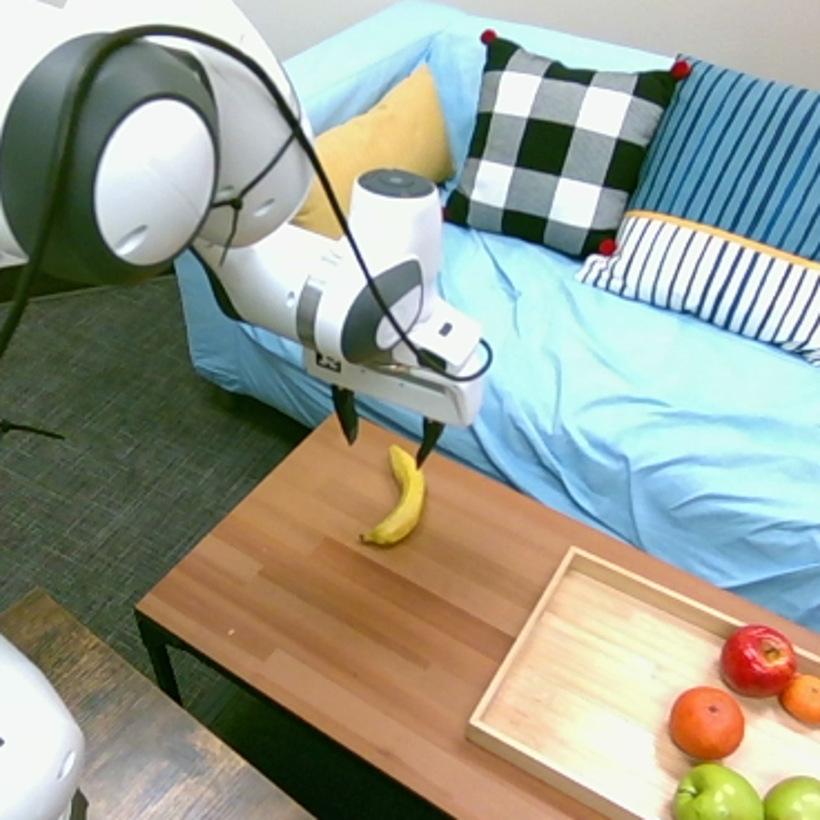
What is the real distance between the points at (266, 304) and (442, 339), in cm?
18.8
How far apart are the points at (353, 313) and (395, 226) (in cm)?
8.8
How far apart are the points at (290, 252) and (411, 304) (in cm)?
11.4
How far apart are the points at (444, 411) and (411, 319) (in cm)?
16.7
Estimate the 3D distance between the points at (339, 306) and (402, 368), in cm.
19.4
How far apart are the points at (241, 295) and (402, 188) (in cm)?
16.9
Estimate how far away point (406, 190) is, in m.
0.777
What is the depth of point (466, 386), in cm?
89.2
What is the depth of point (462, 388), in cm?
89.5
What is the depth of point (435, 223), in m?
0.792
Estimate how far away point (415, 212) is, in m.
0.768
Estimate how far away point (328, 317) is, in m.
0.759
